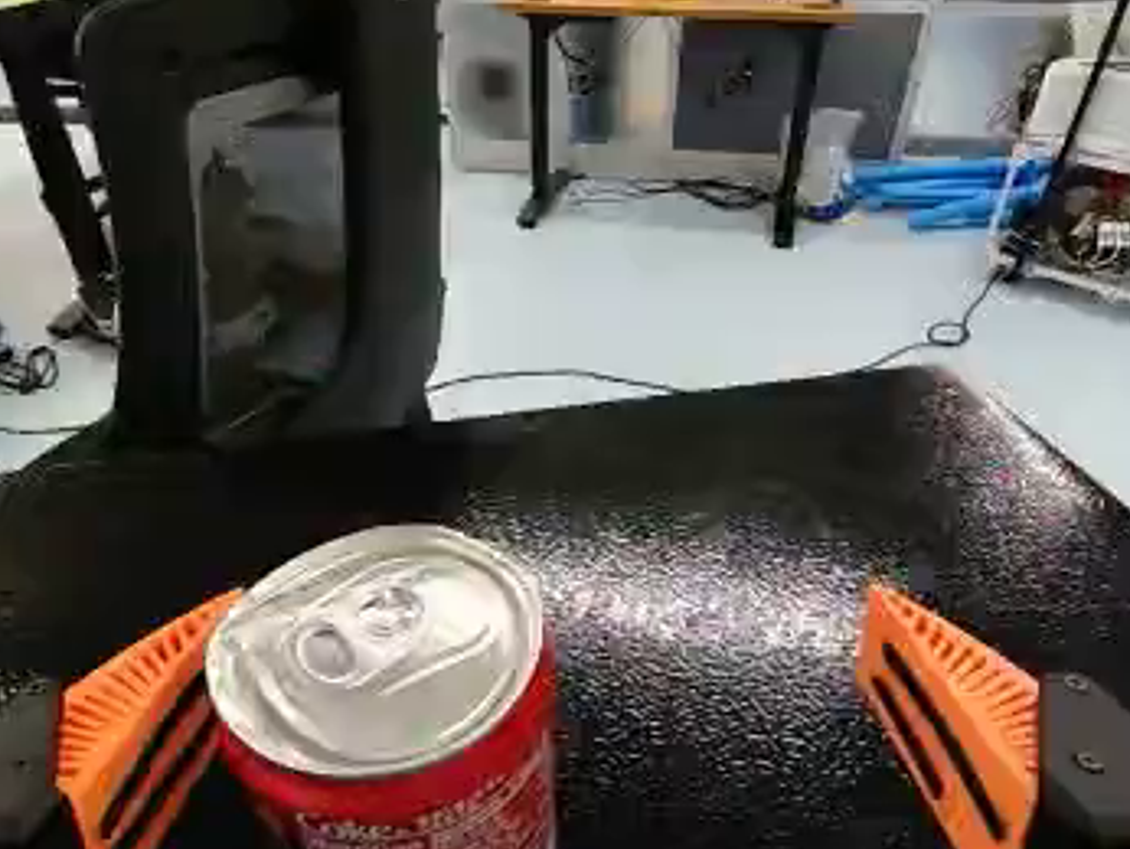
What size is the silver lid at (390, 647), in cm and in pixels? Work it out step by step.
Real size ≈ 5.5 cm
Opposite edges: (219, 716), (535, 590)
Size in pixels = √((535 - 219)² + (716 - 590)²) = 340 px
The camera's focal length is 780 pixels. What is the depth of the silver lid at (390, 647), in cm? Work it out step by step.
Distance = focal length × real size / size in pixels = 780 × 5.5 / 340 = 12.6 cm
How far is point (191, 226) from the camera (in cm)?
40.2
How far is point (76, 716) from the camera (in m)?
0.134
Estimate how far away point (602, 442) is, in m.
0.359
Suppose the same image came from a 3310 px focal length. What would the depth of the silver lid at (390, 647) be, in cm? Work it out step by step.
Distance = focal length × real size / size in pixels = 3310 × 5.5 / 340 = 53.5 cm
